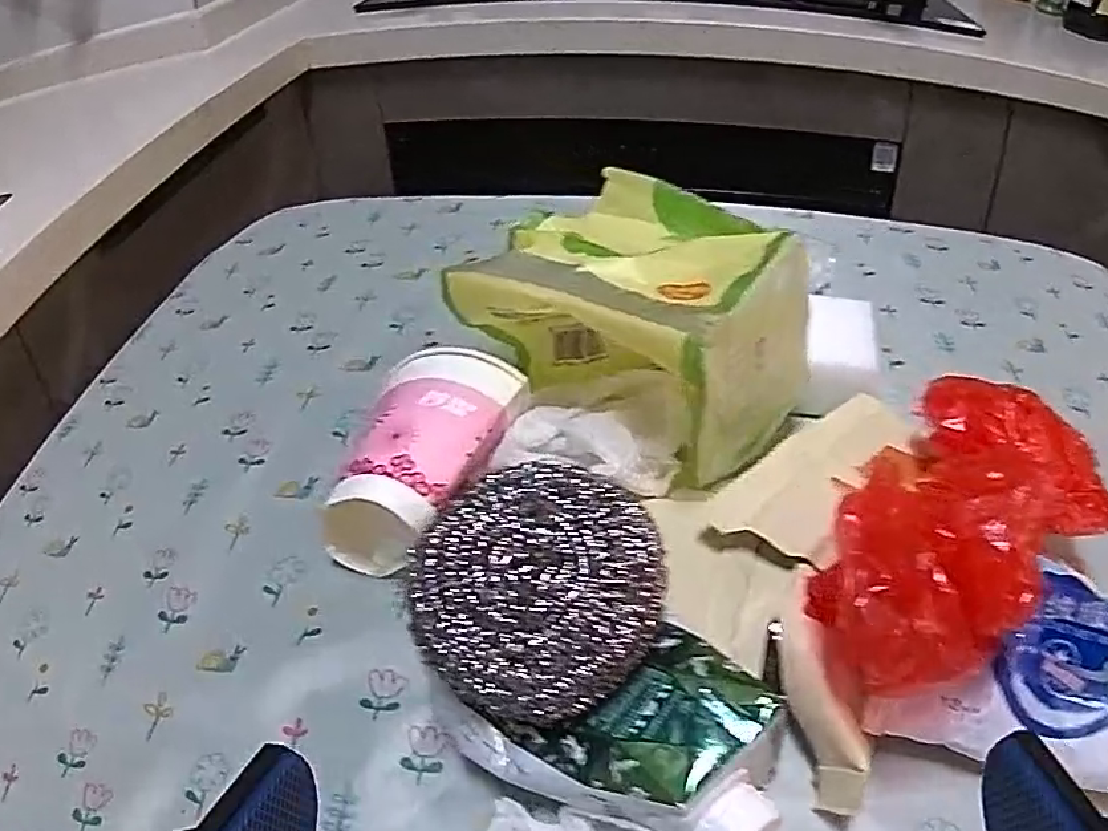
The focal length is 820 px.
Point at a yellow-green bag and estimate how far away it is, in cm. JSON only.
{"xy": [657, 279], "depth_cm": 30.7}
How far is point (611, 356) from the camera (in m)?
0.365
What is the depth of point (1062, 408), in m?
0.402
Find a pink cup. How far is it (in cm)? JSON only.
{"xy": [443, 412], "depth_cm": 31.8}
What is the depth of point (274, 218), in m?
0.588
